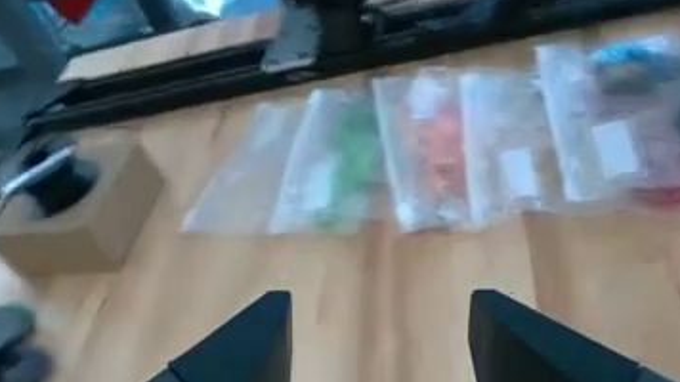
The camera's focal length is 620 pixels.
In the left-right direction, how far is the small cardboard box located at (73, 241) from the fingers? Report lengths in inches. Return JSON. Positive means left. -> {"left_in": 8.1}
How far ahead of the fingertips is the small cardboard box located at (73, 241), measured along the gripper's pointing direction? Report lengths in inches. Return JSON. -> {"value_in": 13.2}
